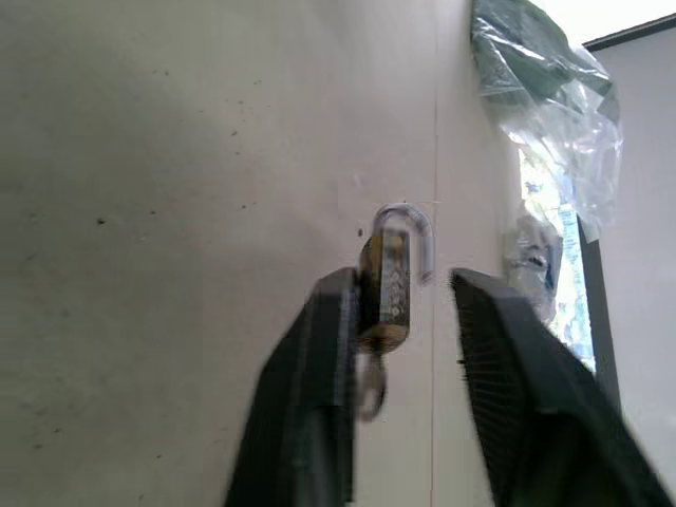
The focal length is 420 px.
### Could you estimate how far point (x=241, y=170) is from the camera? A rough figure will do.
~5 in.

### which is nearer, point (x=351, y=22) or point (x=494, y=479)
Point (x=494, y=479).

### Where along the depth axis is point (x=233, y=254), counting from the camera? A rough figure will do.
~4 in.

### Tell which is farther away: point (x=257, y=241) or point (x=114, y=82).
Point (x=257, y=241).

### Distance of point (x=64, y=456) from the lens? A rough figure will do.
~3 in.

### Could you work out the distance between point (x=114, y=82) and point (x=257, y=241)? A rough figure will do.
~2 in.

